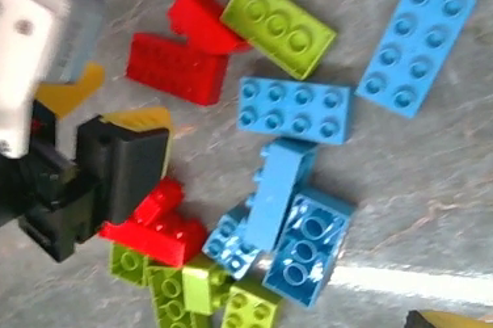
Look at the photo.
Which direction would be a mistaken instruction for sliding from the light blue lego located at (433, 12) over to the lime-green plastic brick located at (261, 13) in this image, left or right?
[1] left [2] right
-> [2]
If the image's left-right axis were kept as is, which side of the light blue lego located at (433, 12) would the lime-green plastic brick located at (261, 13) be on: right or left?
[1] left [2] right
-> [1]
